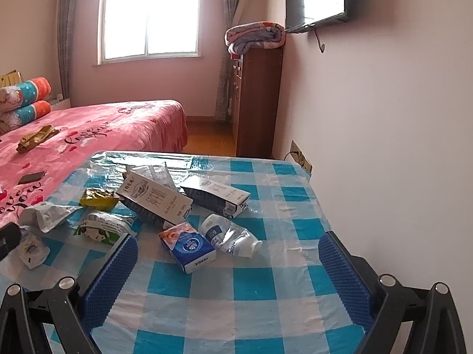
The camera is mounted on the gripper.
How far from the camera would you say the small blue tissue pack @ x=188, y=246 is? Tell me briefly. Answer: Roughly 29.6 cm from the viewpoint.
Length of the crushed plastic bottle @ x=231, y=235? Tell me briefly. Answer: Somewhere around 9.2 cm.
